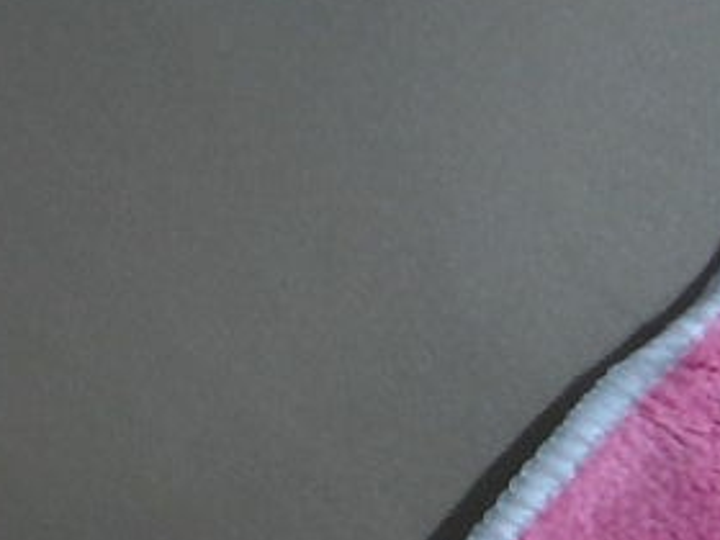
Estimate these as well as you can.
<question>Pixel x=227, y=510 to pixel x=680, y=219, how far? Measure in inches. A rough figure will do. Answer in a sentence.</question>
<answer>Measured point to point, pixel x=227, y=510 and pixel x=680, y=219 are 3 in apart.</answer>
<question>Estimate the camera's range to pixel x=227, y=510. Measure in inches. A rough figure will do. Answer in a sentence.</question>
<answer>The picture puts pixel x=227, y=510 at a depth of 7 in.</answer>
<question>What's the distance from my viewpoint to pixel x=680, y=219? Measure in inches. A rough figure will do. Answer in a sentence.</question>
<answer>Seen from the camera, pixel x=680, y=219 lies at a depth of 7 in.</answer>
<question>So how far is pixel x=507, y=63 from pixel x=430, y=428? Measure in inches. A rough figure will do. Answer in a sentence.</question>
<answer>A string stretched from pixel x=507, y=63 to pixel x=430, y=428 would measure 2 in.</answer>
